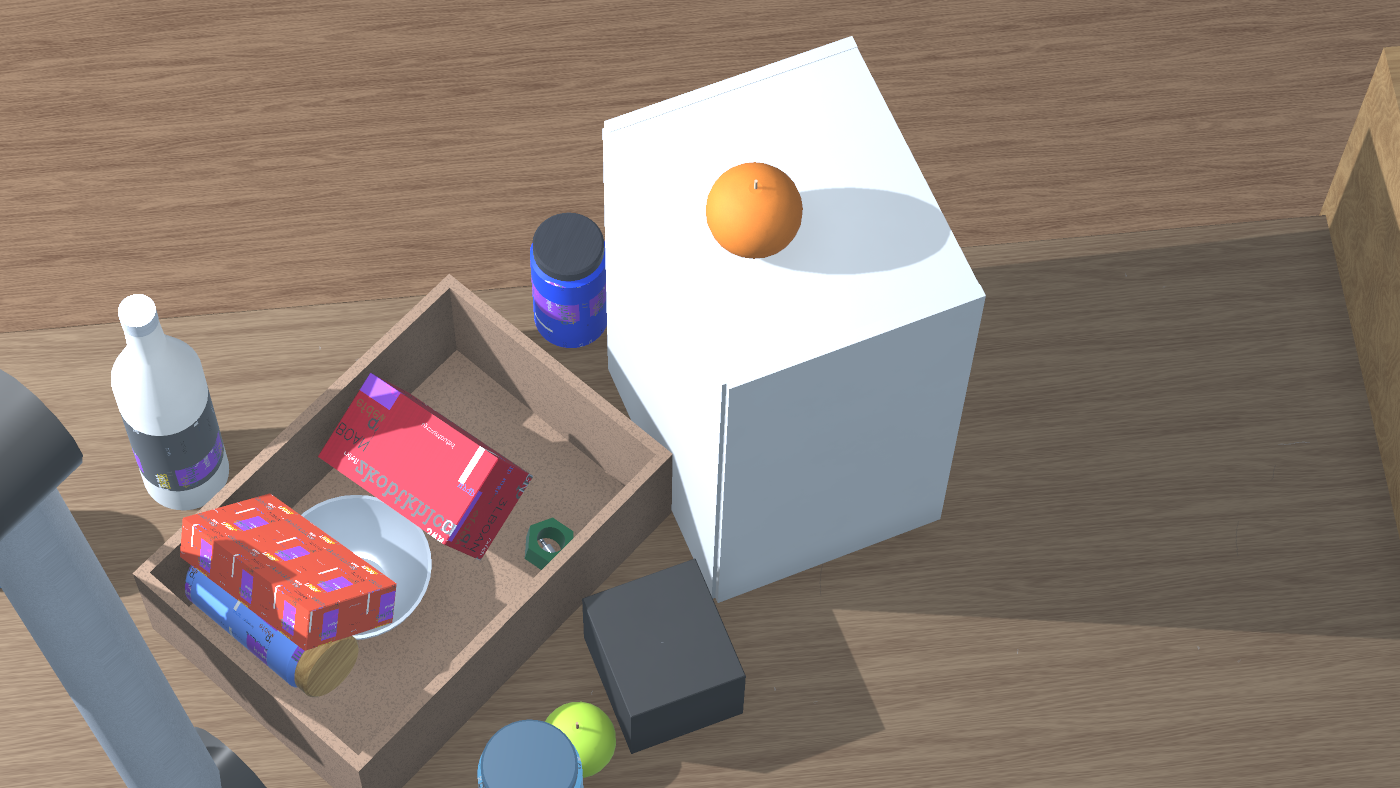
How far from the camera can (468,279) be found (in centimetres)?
381.4

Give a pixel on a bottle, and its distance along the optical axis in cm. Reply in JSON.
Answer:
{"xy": [167, 411], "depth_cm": 259.3}

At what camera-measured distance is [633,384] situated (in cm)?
273.1

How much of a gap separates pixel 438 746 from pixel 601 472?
29.2 cm

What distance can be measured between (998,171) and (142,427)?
1.554m

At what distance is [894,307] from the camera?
239.3 centimetres

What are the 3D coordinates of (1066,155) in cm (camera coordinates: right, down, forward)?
(45.5, -29.6, 390.6)

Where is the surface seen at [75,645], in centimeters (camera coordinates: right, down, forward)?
(-44.7, 18.0, 225.0)

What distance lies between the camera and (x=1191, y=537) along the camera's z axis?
2.764 m

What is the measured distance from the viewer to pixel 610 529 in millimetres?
2656

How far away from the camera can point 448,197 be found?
12.681ft

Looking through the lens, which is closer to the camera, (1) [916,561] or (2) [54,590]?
(2) [54,590]

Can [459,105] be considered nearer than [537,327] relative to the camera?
No

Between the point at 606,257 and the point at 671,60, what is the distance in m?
1.353

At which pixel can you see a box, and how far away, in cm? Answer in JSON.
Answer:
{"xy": [663, 655], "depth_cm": 261.2}

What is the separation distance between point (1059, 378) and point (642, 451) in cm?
40.8

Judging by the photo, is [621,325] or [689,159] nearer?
[689,159]

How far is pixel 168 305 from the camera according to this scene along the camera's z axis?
3.792 m

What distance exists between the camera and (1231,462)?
110.14 inches
